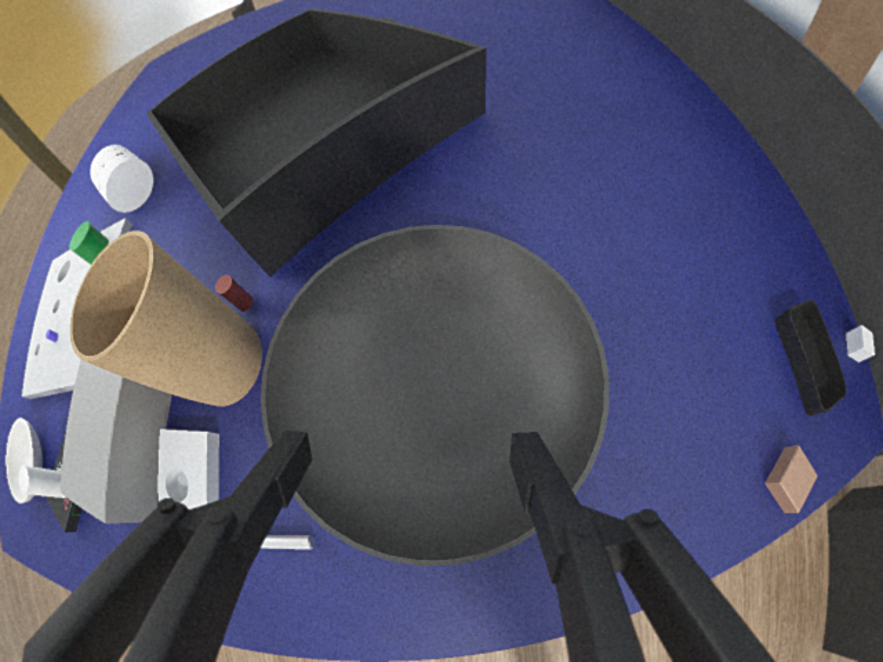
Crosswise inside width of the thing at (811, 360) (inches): 1.9
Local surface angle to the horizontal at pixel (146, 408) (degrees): 90
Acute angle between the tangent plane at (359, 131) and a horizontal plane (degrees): 90
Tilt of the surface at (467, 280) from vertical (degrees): 50
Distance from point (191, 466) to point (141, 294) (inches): 5.3
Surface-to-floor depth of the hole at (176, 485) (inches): 0.5
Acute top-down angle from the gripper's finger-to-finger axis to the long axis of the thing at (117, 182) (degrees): 35
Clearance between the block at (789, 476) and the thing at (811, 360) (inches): 1.7
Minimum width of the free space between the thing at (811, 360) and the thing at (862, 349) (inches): 2.2
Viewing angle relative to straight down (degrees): 21
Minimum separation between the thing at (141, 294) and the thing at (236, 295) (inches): 0.2
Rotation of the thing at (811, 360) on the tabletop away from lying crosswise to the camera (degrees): 77
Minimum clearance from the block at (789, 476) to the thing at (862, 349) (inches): 5.9
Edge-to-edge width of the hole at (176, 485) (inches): 1.0
